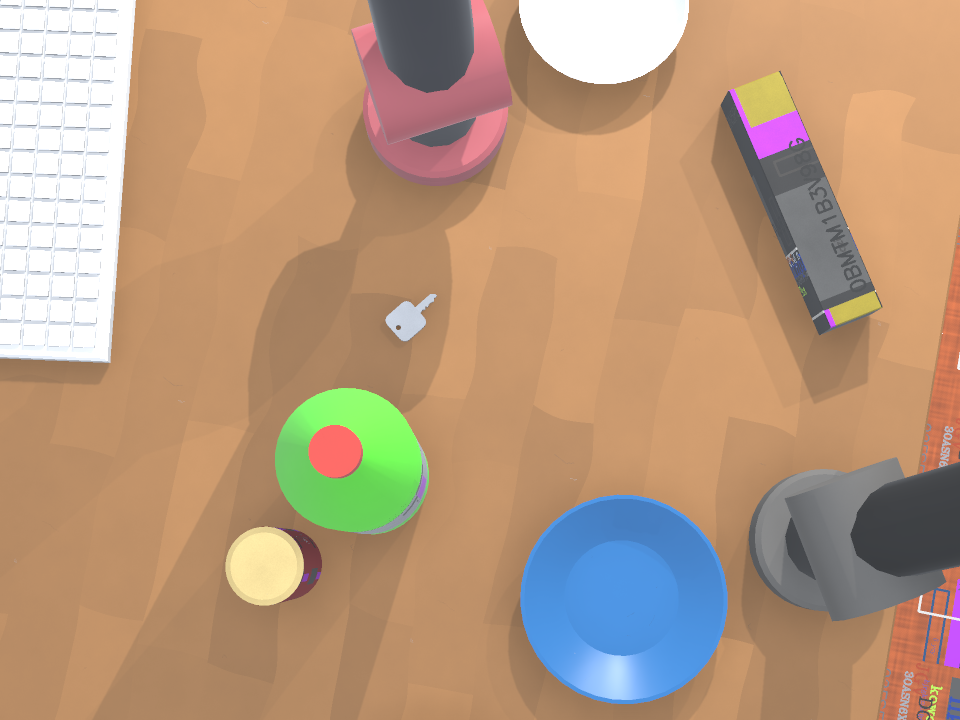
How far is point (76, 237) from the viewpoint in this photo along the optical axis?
1211mm

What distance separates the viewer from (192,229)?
4.032ft

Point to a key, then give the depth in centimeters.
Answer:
[408,318], 121.7 centimeters

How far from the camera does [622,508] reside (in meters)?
1.185

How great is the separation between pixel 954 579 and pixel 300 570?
1.079m

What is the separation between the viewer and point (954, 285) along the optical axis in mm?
1932

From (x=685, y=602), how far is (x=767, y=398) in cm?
16.8

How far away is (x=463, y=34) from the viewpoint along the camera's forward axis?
1.028 m

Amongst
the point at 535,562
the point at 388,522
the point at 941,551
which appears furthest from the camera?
the point at 535,562

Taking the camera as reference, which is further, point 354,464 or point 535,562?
point 535,562

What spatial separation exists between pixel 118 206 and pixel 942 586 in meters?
1.135

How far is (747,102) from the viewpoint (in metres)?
1.200

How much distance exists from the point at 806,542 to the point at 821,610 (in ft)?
0.455

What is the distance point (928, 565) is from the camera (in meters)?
0.978

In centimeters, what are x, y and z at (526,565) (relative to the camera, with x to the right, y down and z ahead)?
(3.5, 15.3, 117.5)

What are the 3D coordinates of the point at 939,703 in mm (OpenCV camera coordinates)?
(544, 407, 1872)

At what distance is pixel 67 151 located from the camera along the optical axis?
1222 millimetres

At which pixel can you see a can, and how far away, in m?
(272, 565), 1.065 m

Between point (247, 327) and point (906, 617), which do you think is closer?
point (247, 327)
